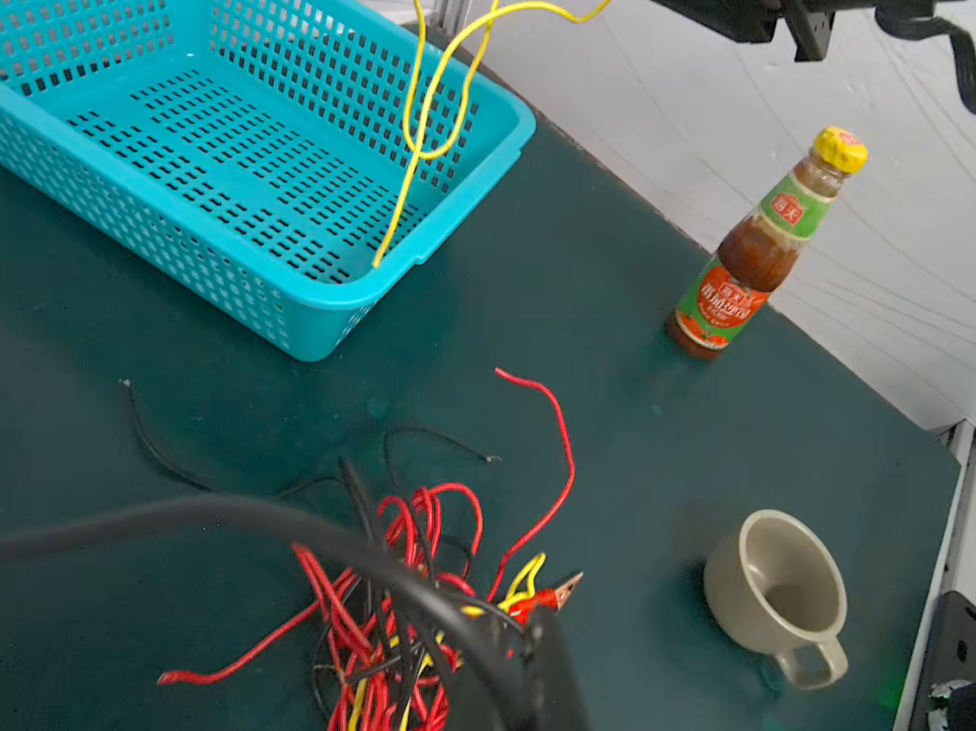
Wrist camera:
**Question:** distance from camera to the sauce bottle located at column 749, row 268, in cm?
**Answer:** About 42.5 centimeters

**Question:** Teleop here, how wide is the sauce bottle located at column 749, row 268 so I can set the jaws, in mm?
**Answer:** About 47 millimeters

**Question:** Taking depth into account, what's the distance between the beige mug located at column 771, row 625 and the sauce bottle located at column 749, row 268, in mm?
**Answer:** About 223 millimeters

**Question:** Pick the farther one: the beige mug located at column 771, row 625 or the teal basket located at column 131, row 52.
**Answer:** The teal basket

